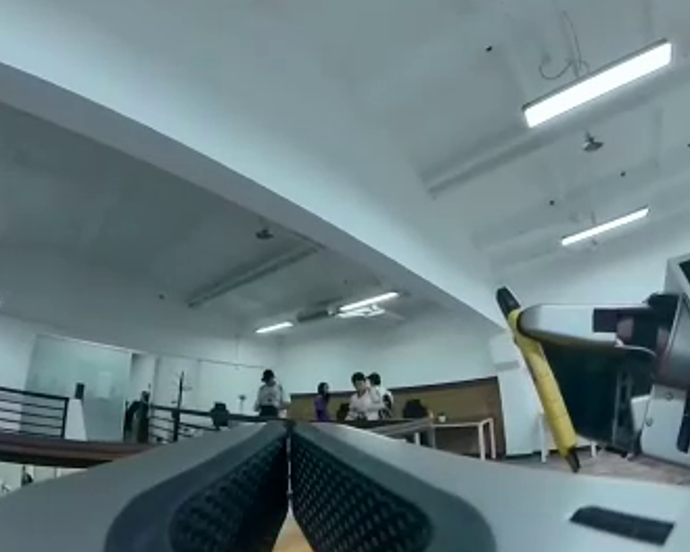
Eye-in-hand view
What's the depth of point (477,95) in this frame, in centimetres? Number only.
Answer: 291.7
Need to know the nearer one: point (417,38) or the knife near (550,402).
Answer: knife near (550,402)
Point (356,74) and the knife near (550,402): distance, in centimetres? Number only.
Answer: 312.1
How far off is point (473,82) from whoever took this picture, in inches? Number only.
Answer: 110.0
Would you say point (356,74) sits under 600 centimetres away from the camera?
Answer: Yes.
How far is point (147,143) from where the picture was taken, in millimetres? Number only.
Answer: 1159
